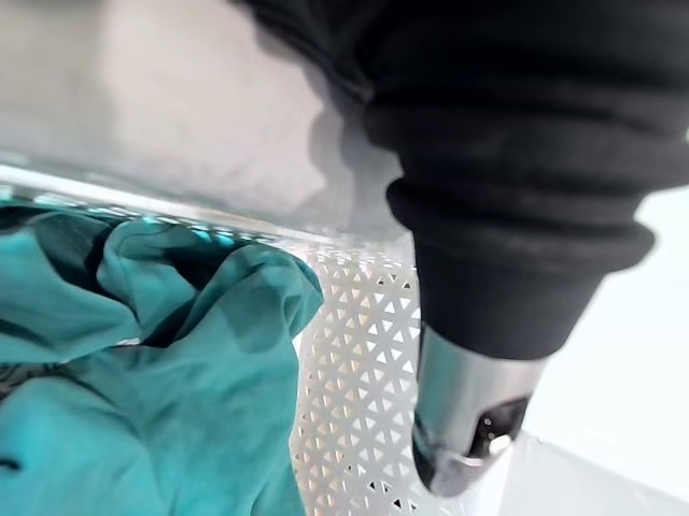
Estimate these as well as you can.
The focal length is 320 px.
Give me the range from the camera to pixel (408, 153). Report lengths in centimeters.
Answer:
Approximately 5.7 centimeters.
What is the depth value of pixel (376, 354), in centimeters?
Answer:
Approximately 18.7 centimeters.
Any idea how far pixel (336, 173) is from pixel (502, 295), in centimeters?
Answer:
Approximately 4.3 centimeters.
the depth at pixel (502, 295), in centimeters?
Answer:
Approximately 5.9 centimeters.
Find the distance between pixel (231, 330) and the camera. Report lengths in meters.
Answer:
Approximately 0.129 meters.
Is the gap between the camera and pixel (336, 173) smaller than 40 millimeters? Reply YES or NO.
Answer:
NO.
